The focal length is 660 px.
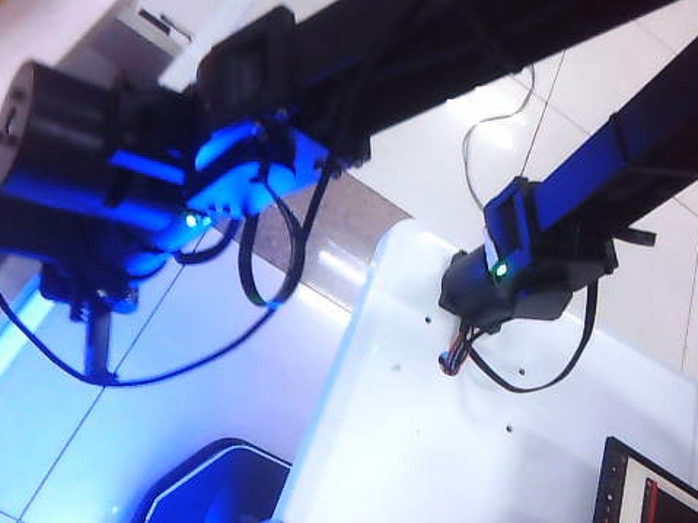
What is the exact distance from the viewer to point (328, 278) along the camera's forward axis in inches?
53.75

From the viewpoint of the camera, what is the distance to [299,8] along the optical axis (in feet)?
5.212

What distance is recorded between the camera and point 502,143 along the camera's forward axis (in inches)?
68.09

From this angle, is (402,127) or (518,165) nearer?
(402,127)

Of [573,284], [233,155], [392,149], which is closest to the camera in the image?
[233,155]

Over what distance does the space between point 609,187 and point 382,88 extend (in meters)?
0.165

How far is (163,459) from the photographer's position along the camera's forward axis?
1.106m

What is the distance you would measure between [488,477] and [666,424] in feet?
0.665

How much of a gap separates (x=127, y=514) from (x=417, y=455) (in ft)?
2.468

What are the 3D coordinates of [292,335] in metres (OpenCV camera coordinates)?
(-0.111, 0.145, 1.286)

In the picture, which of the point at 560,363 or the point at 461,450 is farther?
the point at 560,363

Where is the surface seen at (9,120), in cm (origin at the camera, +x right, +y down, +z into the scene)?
(-15.0, -6.3, 29.1)

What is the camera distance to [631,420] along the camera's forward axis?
58.0 cm

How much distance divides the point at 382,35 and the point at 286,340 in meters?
1.067

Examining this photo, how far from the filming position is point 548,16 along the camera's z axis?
22.6 cm

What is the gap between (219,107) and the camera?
278 mm

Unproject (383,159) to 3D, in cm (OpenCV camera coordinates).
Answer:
(8.1, -23.7, 153.7)

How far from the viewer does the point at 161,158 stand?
29.0 cm

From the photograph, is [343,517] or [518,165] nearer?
[343,517]

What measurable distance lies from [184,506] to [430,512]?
0.660m

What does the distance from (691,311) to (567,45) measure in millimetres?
1804

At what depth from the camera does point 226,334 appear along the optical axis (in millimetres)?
1230

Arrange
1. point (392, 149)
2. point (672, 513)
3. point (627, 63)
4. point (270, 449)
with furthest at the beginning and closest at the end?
point (627, 63) → point (392, 149) → point (270, 449) → point (672, 513)
